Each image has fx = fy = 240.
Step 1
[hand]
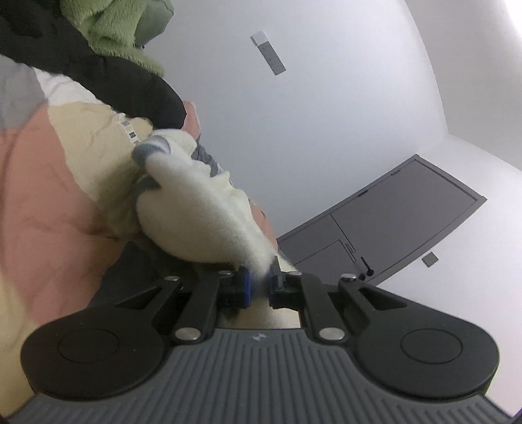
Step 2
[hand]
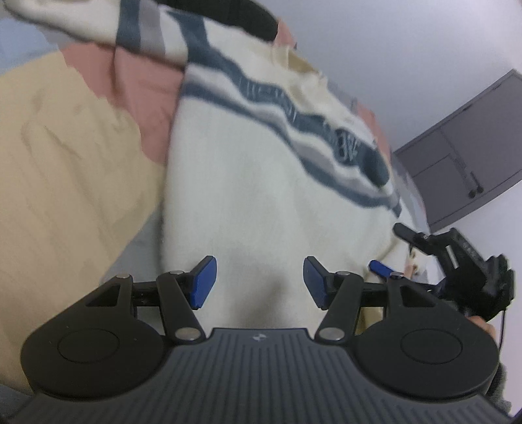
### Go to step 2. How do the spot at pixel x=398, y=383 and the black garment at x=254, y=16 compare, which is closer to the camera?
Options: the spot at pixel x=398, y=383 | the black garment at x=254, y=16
the spot at pixel x=398, y=383

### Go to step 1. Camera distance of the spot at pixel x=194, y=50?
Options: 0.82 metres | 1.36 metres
1.36 metres

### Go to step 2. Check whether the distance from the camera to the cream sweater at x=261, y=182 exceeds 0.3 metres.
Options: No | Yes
No

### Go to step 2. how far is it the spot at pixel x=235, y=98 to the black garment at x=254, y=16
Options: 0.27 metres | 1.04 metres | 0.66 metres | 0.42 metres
0.42 metres

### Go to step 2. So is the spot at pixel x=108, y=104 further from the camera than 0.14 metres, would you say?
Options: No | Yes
Yes

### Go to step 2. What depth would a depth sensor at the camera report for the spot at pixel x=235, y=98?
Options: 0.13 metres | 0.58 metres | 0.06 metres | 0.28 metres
0.28 metres

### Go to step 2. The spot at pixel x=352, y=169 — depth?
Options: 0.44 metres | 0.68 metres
0.44 metres

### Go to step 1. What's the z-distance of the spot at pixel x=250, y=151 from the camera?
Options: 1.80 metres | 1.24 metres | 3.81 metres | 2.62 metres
1.80 metres

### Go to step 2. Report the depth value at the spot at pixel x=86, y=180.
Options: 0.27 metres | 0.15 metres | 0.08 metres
0.15 metres

